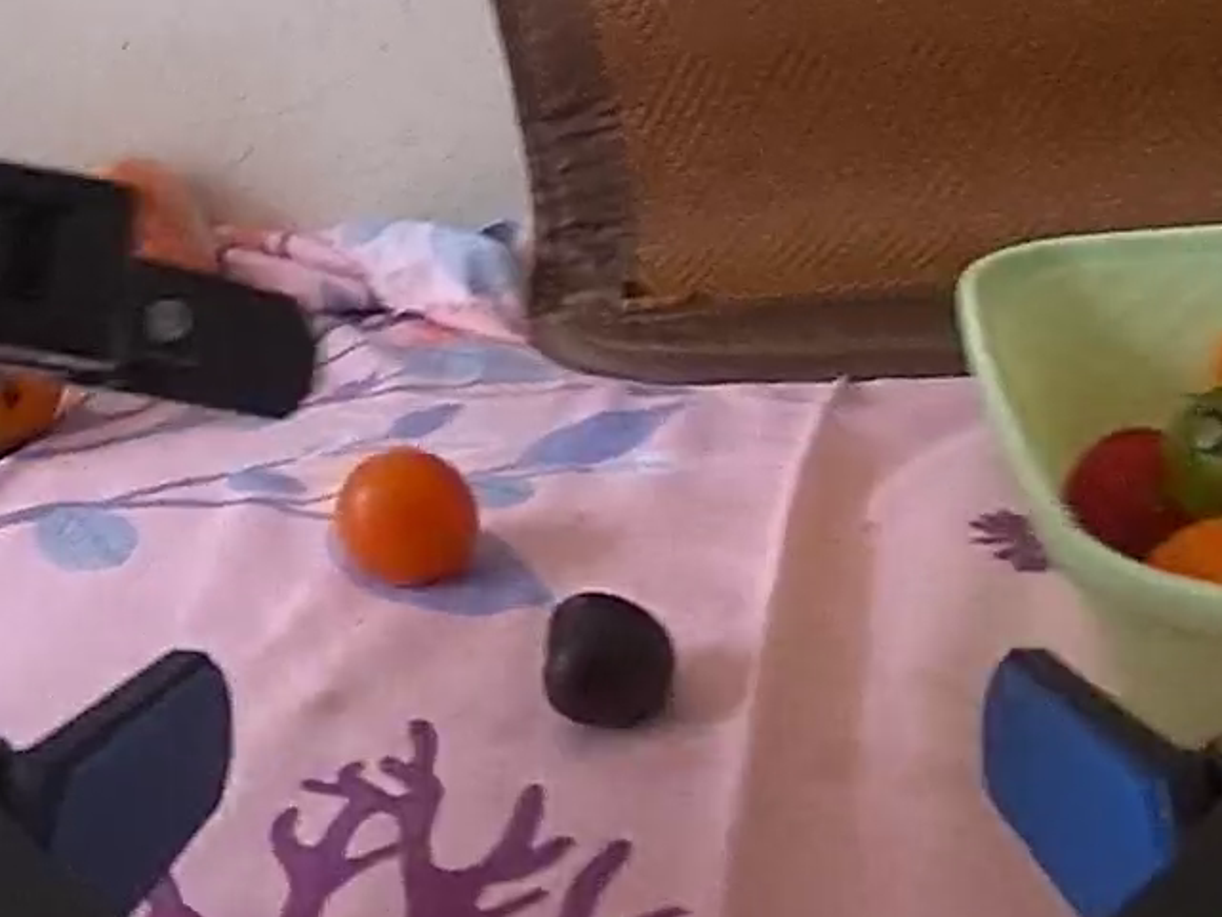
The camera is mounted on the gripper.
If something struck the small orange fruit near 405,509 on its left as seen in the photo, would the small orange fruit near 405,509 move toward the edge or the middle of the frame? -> the middle
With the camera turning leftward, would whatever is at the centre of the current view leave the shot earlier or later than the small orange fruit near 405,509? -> earlier
